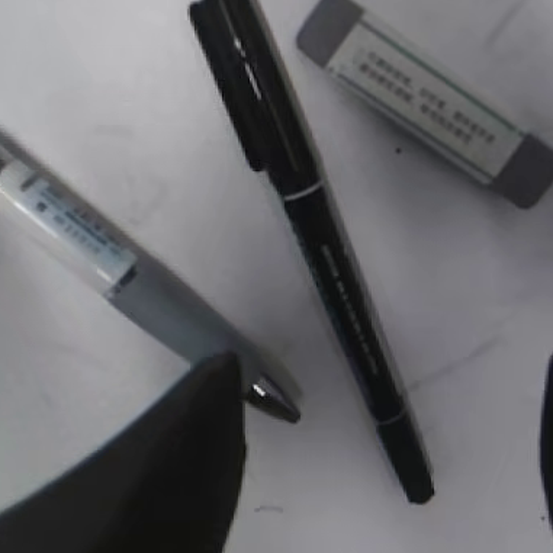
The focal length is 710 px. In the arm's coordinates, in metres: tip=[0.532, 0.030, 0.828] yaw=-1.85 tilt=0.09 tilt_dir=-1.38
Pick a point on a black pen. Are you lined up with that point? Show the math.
Black pen: at (309, 219)
Spot straight below the gripper: (367, 268)
Gap right in the picture ≈ -0.014 m
Gap up in the picture ≈ 0.016 m
Picture right, in the arm's axes = (cos(yaw), sin(yaw)) = (cos(-1.85), sin(-1.85)) = (-0.276, -0.961)
Picture up, in the arm's axes = (-sin(yaw), cos(yaw)) = (0.961, -0.276)
Move = gap right · picture right + gap up · picture up = -0.014 · (-0.276, -0.961) + 0.016 · (0.961, -0.276) = (0.019, 0.009) m
New position = tip + move = (0.532, 0.030) + (0.019, 0.009) = (0.551, 0.039) m
Length of the move = √(0.019² + 0.009²) = 0.021 m
Lined up (within 0.02 m)? 0.021 ≥ 0.02, so no
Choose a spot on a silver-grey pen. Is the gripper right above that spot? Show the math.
Silver-grey pen: at (86, 256)
Spot straight below the gripper: (367, 268)
Gap right in the picture ≈ -0.065 m
Gap up in the picture ≈ 0.006 m
Picture right, in the arm's axes = (cos(yaw), sin(yaw)) = (cos(-1.85), sin(-1.85)) = (-0.276, -0.961)
Picture up, in the arm's axes = (-sin(yaw), cos(yaw)) = (0.961, -0.276)
Move = gap right · picture right + gap up · picture up = -0.065 · (-0.276, -0.961) + 0.006 · (0.961, -0.276) = (0.024, 0.061) m
New position = tip + move = (0.532, 0.030) + (0.024, 0.061) = (0.556, 0.091) m
Length of the move = √(0.024² + 0.061²) = 0.066 m
Lined up (within 0.02 m)? 0.066 ≥ 0.02, so no
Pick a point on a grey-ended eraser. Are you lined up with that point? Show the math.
Grey-ended eraser: at (427, 100)
Spot straight below the gripper: (367, 268)
Gap right in the picture ≈ 0.012 m
Gap up in the picture ≈ 0.042 m
Picture right, in the arm's axes = (cos(yaw), sin(yaw)) = (cos(-1.85), sin(-1.85)) = (-0.276, -0.961)
Picture up, in the arm's axes = (-sin(yaw), cos(yaw)) = (0.961, -0.276)
Move = gap right · picture right + gap up · picture up = 0.012 · (-0.276, -0.961) + 0.042 · (0.961, -0.276) = (0.037, -0.023) m
New position = tip + move = (0.532, 0.030) + (0.037, -0.023) = (0.569, 0.007) m
Length of the move = √(0.037² + (-0.023)²) = 0.044 m
Lined up (within 0.02 m)? 0.044 ≥ 0.02, so no
